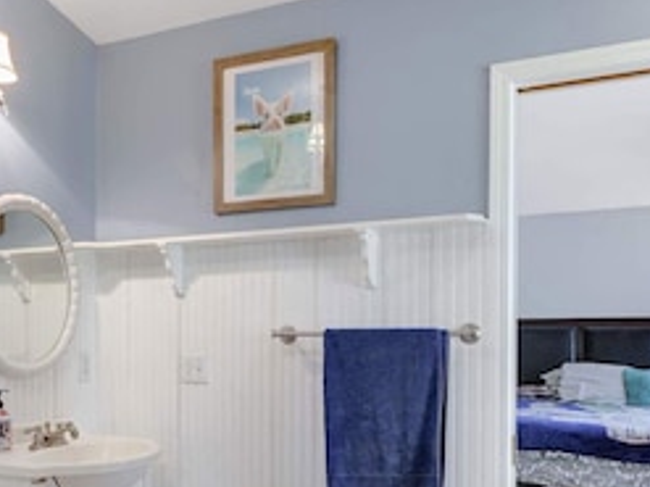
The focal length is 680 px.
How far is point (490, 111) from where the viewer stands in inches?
89.0

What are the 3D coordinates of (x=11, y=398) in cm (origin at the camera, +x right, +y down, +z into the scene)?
(-107, 53, 212)

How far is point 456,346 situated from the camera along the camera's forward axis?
2.17 m

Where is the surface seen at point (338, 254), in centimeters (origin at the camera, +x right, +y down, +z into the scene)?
(3, 5, 232)

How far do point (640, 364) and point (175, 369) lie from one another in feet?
15.8

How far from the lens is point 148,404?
2.47 meters

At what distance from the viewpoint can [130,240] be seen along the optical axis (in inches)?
101

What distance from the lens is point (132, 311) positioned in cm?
254

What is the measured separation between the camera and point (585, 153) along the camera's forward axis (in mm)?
5147

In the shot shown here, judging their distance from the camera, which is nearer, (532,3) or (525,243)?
(532,3)

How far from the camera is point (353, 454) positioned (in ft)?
6.91

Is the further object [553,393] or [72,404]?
[553,393]

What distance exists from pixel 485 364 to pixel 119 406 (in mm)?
1370

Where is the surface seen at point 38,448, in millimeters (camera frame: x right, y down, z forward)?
(-955, 682, 2067)

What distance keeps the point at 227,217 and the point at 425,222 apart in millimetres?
778

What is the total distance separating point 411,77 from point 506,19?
0.32 m

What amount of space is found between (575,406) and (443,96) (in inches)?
145

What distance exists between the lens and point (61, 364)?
2345mm

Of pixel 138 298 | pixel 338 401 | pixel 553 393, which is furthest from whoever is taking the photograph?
pixel 553 393

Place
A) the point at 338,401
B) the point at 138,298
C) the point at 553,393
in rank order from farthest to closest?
the point at 553,393 > the point at 138,298 > the point at 338,401

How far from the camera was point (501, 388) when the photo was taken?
211cm

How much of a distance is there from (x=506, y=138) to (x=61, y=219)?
1581 millimetres

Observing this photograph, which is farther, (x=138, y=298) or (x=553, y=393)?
(x=553, y=393)
